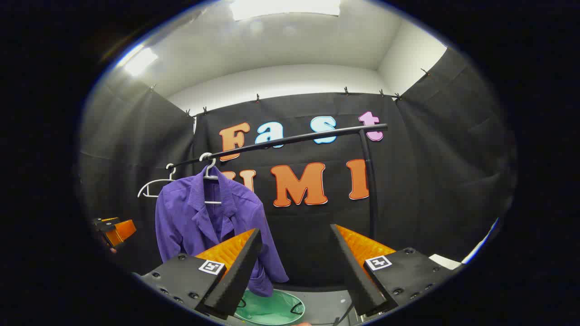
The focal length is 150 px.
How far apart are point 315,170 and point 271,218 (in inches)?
19.90

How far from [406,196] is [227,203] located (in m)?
1.234

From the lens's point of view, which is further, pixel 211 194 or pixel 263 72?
pixel 263 72

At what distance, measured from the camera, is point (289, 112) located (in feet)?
3.726

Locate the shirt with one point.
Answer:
[213,226]

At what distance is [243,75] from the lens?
1.843 meters

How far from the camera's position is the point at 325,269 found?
34.92 inches

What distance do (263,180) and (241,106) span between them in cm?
81.6

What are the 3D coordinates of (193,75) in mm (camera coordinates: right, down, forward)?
(-1683, -1785, 1609)

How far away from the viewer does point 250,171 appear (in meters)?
1.079

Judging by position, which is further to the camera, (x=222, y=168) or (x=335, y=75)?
(x=335, y=75)

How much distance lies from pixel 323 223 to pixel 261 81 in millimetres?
2153

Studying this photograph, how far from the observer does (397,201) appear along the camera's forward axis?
0.892 m

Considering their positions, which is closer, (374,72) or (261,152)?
(261,152)

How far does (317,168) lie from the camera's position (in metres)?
1.019

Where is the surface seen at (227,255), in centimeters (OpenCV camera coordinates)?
(-4.9, 7.8, 8.6)

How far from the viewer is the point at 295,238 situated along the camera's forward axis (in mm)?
961

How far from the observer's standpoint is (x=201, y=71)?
1596 millimetres
